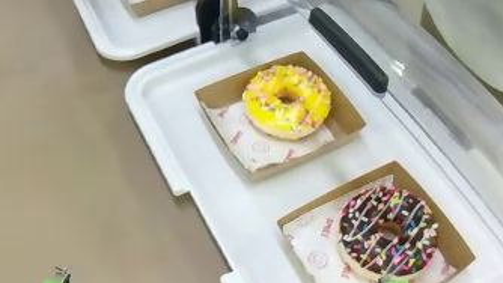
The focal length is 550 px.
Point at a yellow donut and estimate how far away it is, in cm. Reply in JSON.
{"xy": [285, 98], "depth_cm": 59.3}
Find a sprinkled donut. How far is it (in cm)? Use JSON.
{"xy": [389, 229], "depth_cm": 46.4}
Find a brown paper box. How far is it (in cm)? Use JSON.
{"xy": [345, 121], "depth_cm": 57.0}
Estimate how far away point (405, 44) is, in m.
0.396
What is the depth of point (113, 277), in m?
0.499
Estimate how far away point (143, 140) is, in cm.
59.7
